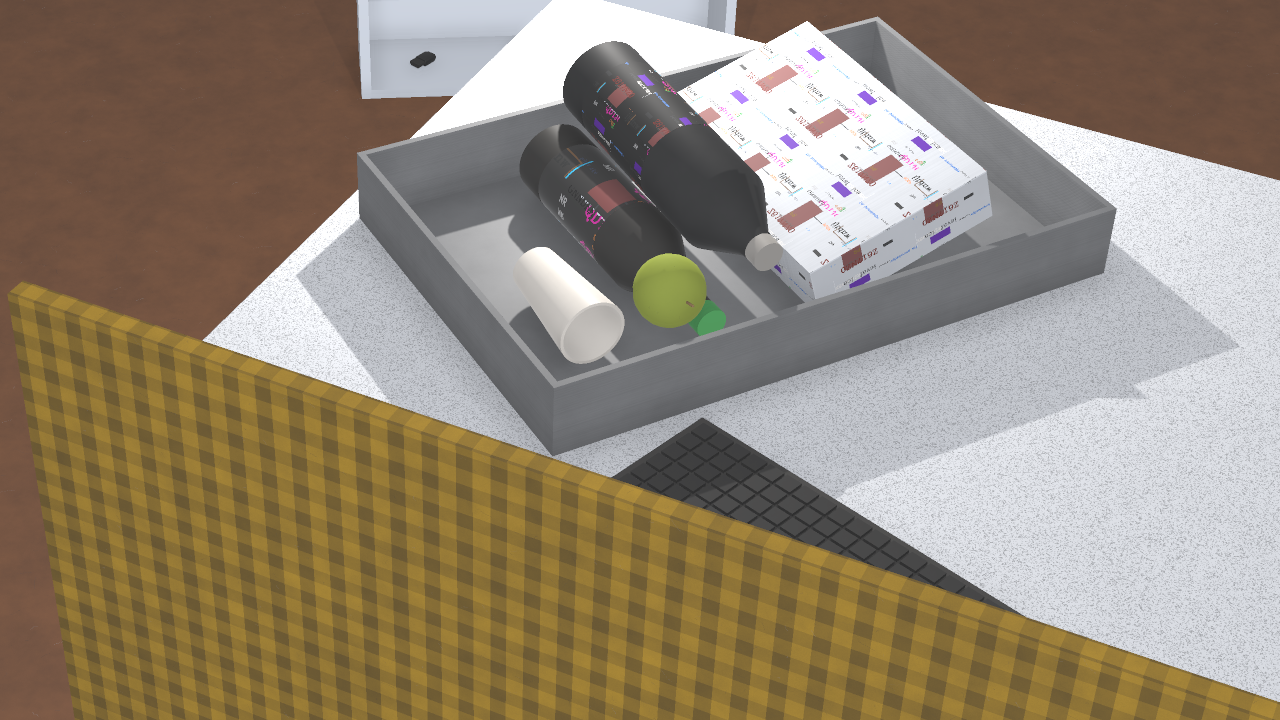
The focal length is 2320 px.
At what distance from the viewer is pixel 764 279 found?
2.19 meters

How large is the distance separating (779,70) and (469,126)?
31.8 cm

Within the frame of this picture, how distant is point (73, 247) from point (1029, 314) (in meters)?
1.90

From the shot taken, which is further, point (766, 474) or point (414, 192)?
point (414, 192)

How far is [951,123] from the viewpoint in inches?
93.55

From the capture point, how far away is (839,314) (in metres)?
2.07

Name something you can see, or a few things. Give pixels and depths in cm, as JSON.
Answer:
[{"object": "cup", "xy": [568, 306], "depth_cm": 205.1}, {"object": "bottle", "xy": [671, 153], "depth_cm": 212.2}]

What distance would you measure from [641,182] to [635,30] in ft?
1.47

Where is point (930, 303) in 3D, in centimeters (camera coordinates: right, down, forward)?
(26.6, -5.2, 212.5)

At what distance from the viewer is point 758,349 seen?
204.1 cm

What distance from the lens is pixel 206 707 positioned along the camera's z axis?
2.00m

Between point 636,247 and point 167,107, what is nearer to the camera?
point 636,247

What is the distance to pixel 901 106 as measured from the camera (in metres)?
2.24

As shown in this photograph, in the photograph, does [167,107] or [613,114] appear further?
[167,107]

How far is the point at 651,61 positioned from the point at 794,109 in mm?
285

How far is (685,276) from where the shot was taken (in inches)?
79.76

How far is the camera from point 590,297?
2.05 meters

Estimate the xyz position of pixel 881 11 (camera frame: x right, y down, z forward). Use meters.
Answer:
(0.447, -0.645, 4.295)
